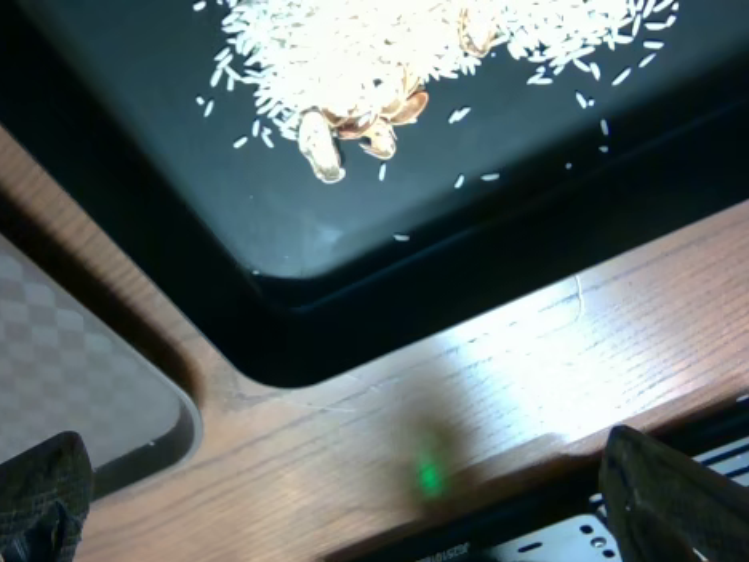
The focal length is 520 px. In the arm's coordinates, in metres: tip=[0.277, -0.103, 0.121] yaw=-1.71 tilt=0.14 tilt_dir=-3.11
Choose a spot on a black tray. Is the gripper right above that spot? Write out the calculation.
Black tray: at (266, 248)
Where the gripper would land: (328, 194)
Offset right in the image: about -0.027 m
Offset up in the image: about -0.026 m
Image right, in the arm's axes = (cos(yaw), sin(yaw)) = (cos(-1.71), sin(-1.71)) = (-0.139, -0.990)
Image up, in the arm's axes = (-sin(yaw), cos(yaw)) = (0.990, -0.139)
Move = offset right * image right + offset up * image up = -0.027 * (-0.139, -0.990) + (-0.026) * (0.990, -0.139) = (-0.022, 0.030) m
Goal = tip + move = (0.277, -0.103) + (-0.022, 0.030) = (0.255, -0.073) m
Distance to move = sqrt((-0.022)^2 + 0.030^2) = 0.037 m
Lined up (within 0.02 m)? 0.037 >= 0.02, so no
